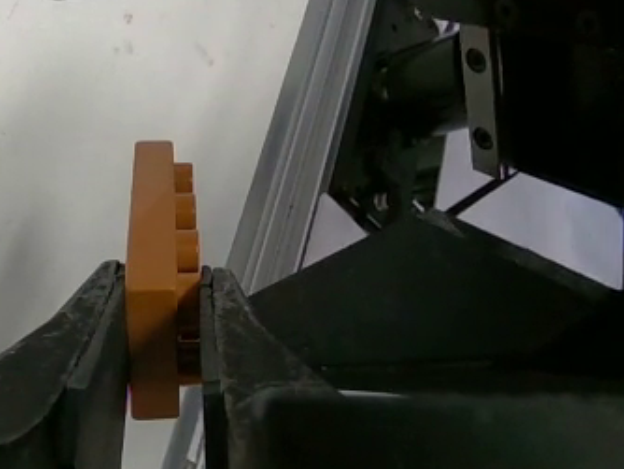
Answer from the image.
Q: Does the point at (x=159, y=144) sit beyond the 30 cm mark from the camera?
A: Nope
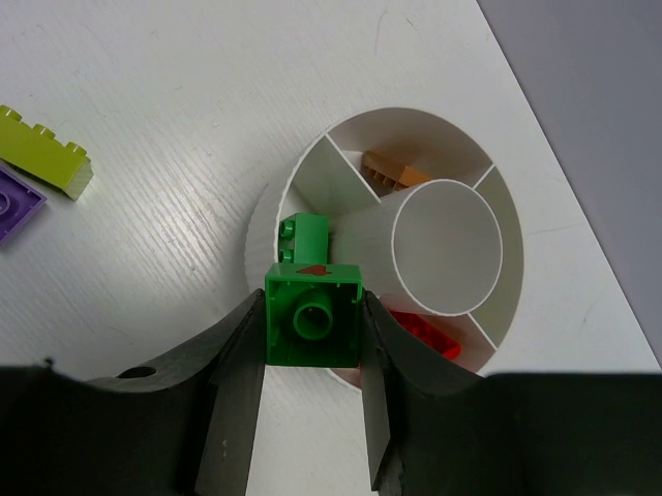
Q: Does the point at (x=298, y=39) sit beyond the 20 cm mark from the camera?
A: Yep
